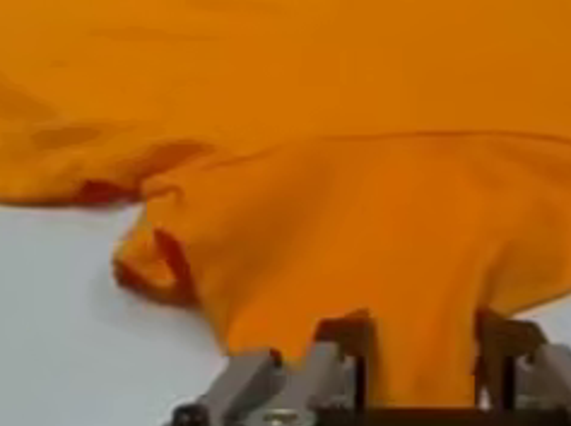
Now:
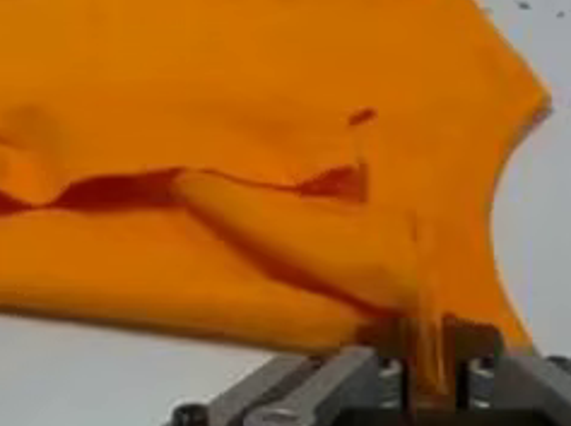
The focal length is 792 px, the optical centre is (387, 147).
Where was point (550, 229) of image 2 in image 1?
out of view
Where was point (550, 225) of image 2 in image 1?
out of view
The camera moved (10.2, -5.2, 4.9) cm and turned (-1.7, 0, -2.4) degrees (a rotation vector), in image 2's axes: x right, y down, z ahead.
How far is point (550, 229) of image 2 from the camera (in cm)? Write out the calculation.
Match in image 1: out of view, so can't triangulate
Estimated depth ≈ 28.2 cm
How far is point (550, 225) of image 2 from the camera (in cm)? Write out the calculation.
Match in image 1: out of view, so can't triangulate
Estimated depth ≈ 28.5 cm
